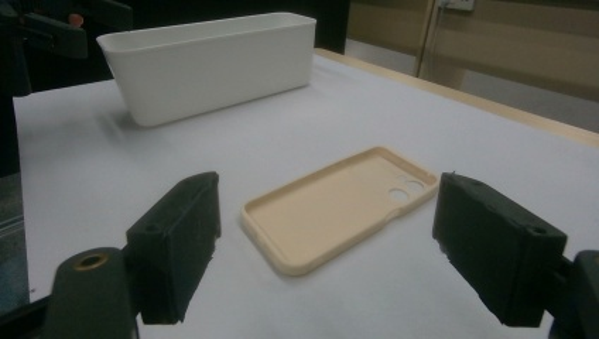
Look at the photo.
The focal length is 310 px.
How far is the beige phone case at pixel (311, 219) away from the white box at pixel (192, 68)?
A: 23.8 cm
B: 11.7 cm
A
Checking: how far is the beige phone case from my camera right now?
A: 25.3 cm
B: 12.8 cm
A
What's the span of the white box along its longest direction?
A: 25.5 cm
B: 236.3 cm
C: 53.5 cm
D: 112.5 cm
A
Camera-to-white box range?
A: 36.3 cm
B: 59.7 cm
C: 162.1 cm
D: 98.4 cm
A
